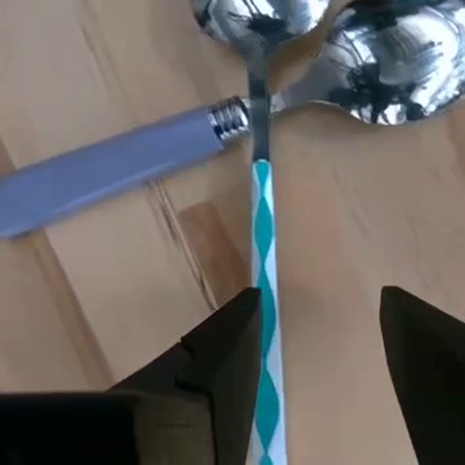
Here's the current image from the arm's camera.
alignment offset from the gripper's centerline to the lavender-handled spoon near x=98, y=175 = 6.4 centimetres to the left; 2.9 centimetres up
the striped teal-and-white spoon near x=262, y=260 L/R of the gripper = left
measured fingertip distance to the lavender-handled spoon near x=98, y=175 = 7.3 centimetres
